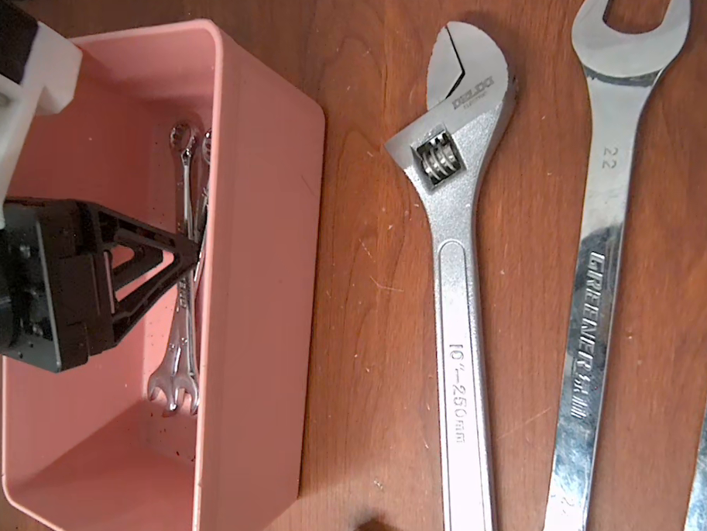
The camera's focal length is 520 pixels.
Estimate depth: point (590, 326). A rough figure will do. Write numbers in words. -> twenty centimetres
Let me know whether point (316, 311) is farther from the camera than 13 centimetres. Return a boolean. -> true
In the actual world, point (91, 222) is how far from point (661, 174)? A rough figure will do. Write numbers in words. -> twenty-five centimetres
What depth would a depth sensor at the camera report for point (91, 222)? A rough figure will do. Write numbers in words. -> twenty-six centimetres
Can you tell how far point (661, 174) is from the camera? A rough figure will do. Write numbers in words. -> twenty centimetres
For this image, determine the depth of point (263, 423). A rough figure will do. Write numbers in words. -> twenty-six centimetres
